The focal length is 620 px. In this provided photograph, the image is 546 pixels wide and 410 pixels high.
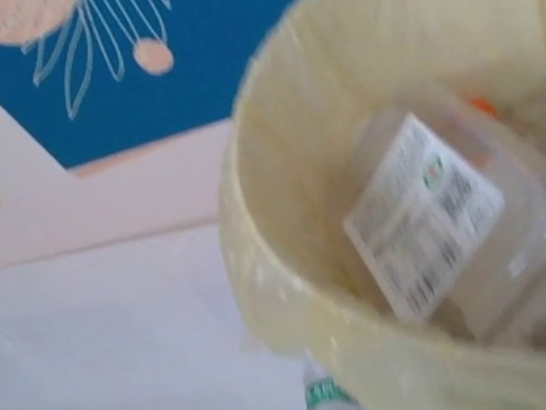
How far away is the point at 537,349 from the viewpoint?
19.9 centimetres

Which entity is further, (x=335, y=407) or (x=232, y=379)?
(x=232, y=379)

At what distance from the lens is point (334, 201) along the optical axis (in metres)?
0.310

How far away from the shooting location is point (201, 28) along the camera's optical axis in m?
0.528

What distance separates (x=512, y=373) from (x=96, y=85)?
20.47 inches

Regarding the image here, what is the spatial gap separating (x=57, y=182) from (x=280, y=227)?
53.3 centimetres

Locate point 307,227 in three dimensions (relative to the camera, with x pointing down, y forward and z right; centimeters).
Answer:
(1.1, 27.8, 1.5)

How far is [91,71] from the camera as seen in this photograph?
0.579 m

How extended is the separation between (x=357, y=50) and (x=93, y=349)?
19.18 inches

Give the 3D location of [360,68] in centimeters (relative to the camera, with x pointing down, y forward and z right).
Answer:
(-7.2, 33.2, 4.6)

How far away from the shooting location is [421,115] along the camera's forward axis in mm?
271

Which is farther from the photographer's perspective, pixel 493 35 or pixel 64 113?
pixel 64 113

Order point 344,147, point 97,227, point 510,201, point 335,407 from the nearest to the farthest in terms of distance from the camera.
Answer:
point 510,201 < point 344,147 < point 335,407 < point 97,227

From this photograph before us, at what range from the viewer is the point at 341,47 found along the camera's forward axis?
321mm

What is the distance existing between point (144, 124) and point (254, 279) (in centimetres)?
43.7

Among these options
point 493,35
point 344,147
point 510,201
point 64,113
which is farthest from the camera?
point 64,113

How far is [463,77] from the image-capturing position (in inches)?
14.44

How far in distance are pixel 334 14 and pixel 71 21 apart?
31.1cm

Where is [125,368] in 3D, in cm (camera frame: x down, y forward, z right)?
(17.2, 63.1, -15.4)

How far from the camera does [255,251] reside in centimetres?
21.2

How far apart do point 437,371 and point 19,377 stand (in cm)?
65.7

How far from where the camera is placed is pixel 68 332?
2.345 ft

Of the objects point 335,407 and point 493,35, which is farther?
point 335,407
